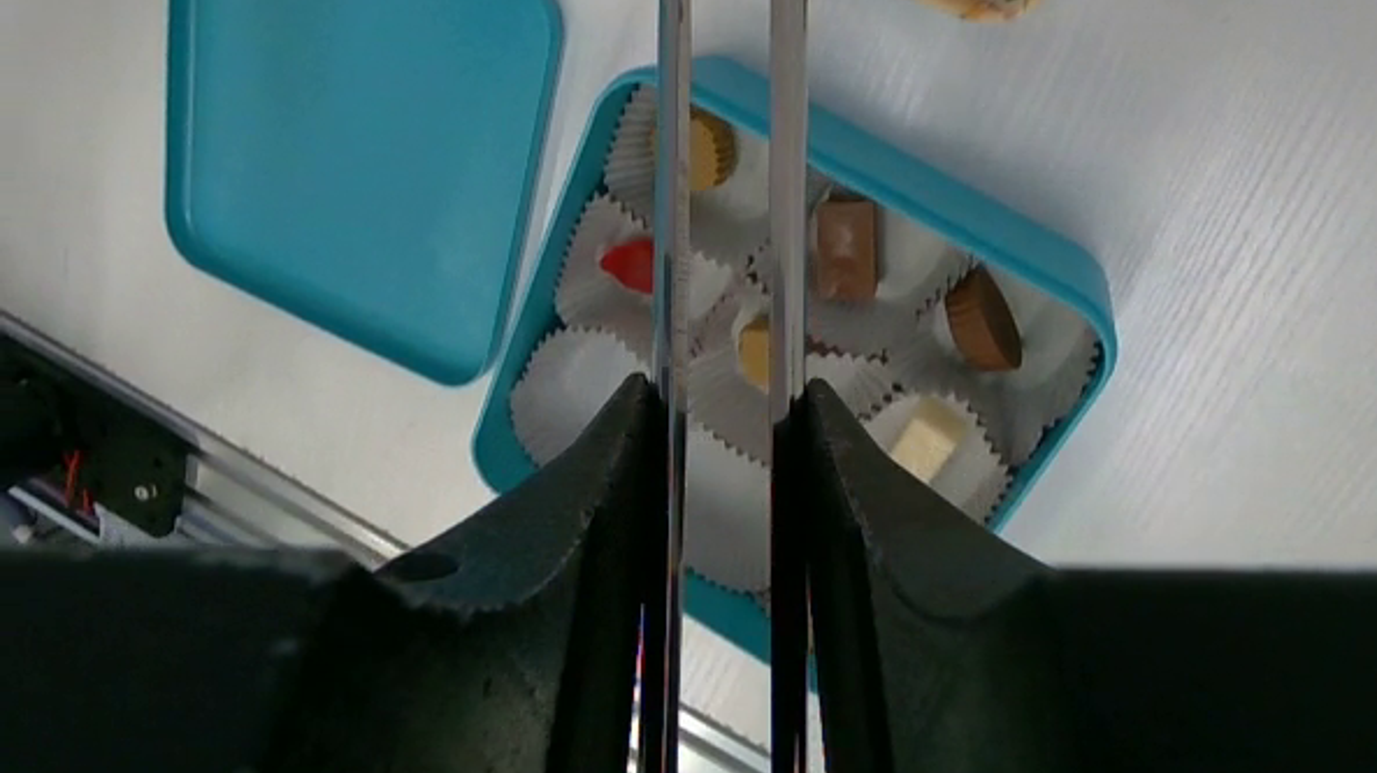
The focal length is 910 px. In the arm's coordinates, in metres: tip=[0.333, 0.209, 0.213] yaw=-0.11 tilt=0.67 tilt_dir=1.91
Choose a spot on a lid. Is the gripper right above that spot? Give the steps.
Lid: pixel (363, 68)
Going straight down, the gripper lands at: (913, 191)
Error right in the picture ≈ -0.236 m
Error up in the picture ≈ 0.037 m
Picture right, in the arm's axes = (cos(yaw), sin(yaw)) = (cos(-0.11), sin(-0.11)) = (0.994, -0.110)
Picture up, in the arm's axes = (-sin(yaw), cos(yaw)) = (0.110, 0.994)
Move = error right × picture right + error up × picture up = -0.236 × (0.994, -0.110) + 0.037 × (0.110, 0.994) = (-0.231, 0.063) m
Goal = tip + move = (0.333, 0.209) + (-0.231, 0.063) = (0.102, 0.272) m
Distance to move = √((-0.231)² + 0.063²) = 0.239 m
Lined up (within 0.02 m)? 0.239 ≥ 0.02, so no
